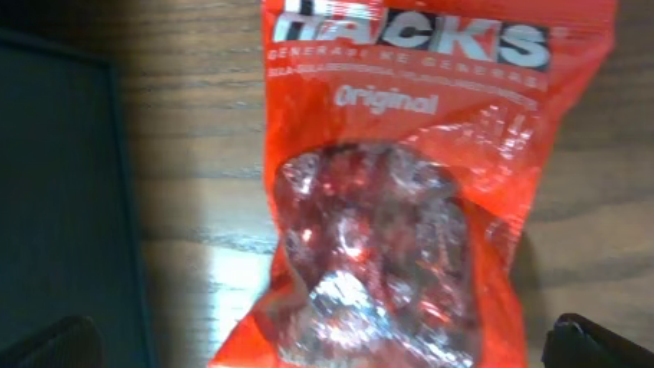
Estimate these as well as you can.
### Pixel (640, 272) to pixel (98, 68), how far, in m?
~0.214 m

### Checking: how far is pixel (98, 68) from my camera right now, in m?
~0.181 m

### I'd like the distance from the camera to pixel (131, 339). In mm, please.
~186 mm

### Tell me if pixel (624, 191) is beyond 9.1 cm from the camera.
Yes

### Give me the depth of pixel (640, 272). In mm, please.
~163 mm

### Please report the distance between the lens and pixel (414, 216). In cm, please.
~14.0 cm

